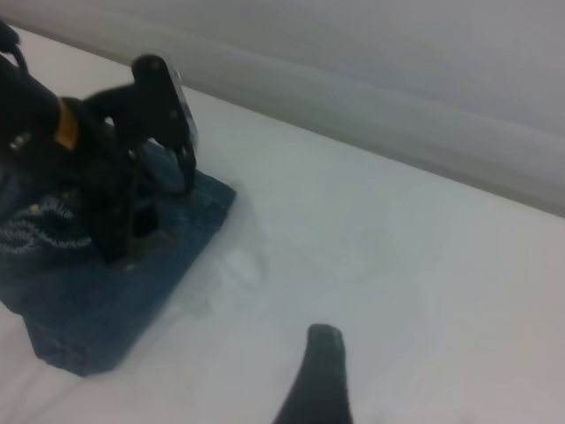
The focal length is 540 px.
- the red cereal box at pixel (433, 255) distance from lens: not found
